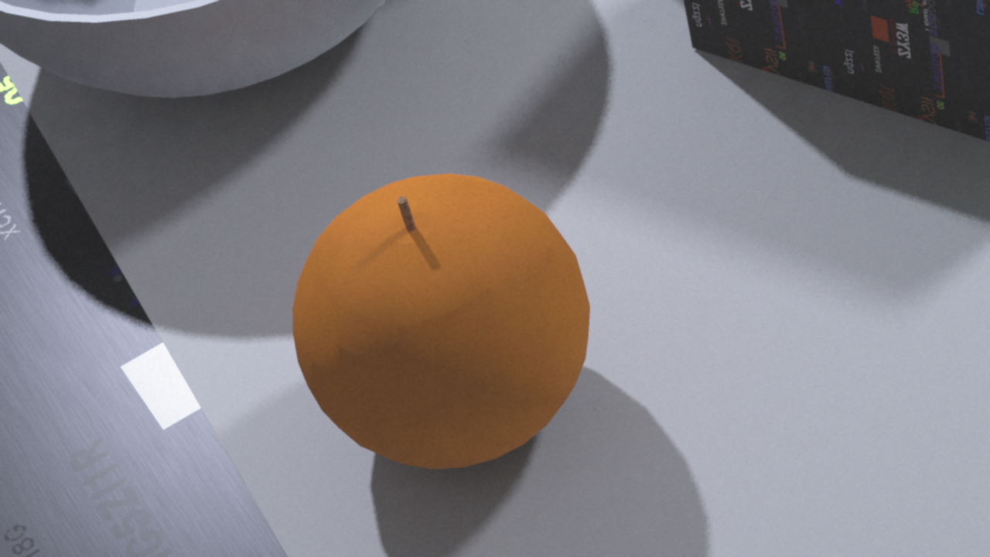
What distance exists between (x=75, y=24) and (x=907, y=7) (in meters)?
0.24

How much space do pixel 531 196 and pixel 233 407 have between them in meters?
0.11

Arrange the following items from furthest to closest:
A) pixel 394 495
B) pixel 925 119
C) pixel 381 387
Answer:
pixel 925 119 → pixel 394 495 → pixel 381 387

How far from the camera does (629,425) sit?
0.64 m

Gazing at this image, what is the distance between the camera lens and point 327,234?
24.16 inches

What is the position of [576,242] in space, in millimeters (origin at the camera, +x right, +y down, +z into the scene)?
(23, -10, 683)

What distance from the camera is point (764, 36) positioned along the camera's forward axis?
2.306ft

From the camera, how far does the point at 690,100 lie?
713 millimetres

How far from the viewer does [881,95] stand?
0.69 m

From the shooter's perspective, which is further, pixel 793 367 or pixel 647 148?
pixel 647 148

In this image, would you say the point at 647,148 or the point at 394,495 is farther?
the point at 647,148

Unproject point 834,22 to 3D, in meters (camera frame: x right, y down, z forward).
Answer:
(0.097, -0.073, 0.679)

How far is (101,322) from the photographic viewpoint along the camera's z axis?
0.70m

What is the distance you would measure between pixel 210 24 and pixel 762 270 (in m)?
0.17

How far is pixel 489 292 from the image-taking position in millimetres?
589

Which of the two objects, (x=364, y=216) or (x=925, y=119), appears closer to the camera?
(x=364, y=216)

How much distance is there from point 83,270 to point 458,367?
0.17 meters

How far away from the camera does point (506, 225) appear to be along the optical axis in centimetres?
60.1

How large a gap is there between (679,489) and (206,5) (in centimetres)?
19.4

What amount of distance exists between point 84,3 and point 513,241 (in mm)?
250

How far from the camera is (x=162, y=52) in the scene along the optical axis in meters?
0.69

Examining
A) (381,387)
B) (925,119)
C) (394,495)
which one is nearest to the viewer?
(381,387)

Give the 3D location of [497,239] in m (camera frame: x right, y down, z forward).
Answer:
(0.001, -0.010, 0.597)
